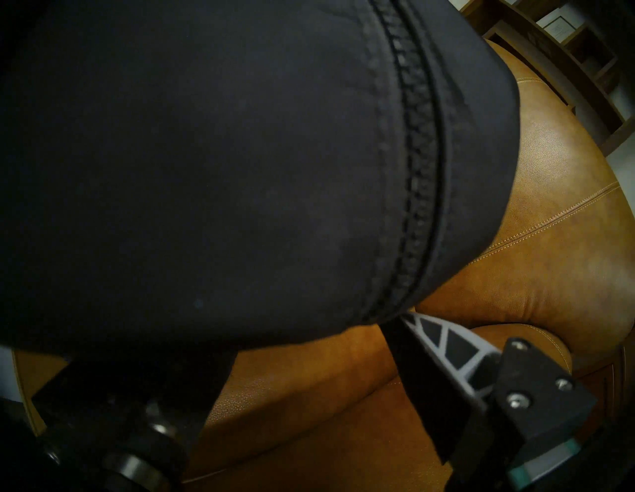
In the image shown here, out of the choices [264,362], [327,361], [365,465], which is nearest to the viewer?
[365,465]

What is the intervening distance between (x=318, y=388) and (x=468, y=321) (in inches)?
12.39

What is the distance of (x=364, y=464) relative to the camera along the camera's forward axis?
0.14 metres

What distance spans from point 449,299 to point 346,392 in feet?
0.88

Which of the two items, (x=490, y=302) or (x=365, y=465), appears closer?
(x=365, y=465)

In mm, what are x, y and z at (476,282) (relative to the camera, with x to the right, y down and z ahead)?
(278, 72, 387)

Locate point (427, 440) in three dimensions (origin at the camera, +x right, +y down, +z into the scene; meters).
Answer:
(0.085, 0.151, 0.154)

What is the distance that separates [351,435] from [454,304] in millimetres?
321

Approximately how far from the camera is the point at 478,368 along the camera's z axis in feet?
0.22

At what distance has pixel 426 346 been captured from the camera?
79 mm

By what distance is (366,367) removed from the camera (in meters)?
0.27

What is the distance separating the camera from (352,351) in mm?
270

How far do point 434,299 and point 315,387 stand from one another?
293 mm

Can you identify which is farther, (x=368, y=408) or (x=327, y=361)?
(x=327, y=361)

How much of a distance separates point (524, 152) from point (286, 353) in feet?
1.64

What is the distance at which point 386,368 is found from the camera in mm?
292

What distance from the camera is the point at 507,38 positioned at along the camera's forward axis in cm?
91.7

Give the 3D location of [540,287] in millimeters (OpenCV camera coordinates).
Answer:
(376, 78, 339)

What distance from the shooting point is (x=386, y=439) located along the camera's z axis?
161 mm

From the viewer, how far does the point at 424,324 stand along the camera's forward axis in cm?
9.0

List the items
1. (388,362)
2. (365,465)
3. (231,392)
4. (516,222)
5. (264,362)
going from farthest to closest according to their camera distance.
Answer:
(516,222)
(388,362)
(264,362)
(231,392)
(365,465)

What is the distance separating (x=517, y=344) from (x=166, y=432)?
106mm

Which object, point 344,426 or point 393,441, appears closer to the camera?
point 393,441
